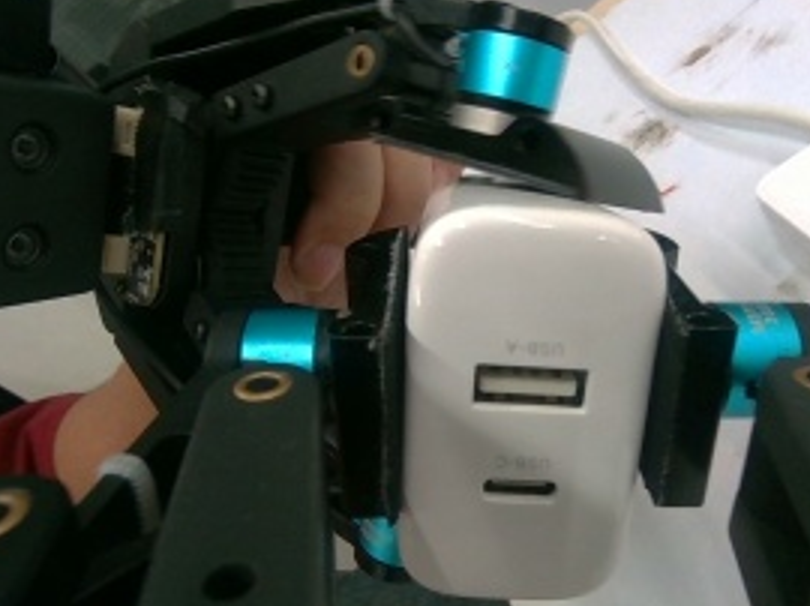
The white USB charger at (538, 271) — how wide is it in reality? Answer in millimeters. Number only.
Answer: 34
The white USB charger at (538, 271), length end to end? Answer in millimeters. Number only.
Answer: 60
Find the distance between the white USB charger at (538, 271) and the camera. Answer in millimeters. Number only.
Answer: 86
